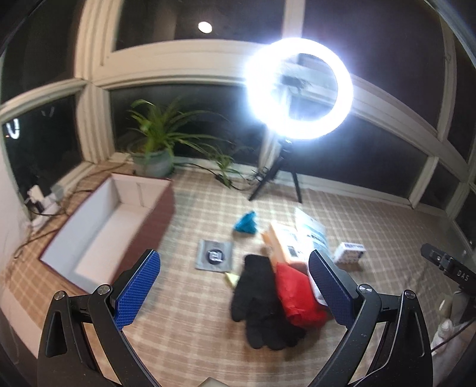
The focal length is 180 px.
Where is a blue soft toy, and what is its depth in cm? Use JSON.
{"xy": [247, 225], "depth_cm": 42.2}
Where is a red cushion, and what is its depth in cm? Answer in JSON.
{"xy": [303, 310], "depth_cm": 22.7}
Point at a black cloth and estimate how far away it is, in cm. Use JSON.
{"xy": [255, 302], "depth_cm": 27.8}
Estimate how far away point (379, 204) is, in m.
0.637
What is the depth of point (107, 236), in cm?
36.4
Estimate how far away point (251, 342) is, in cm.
22.1
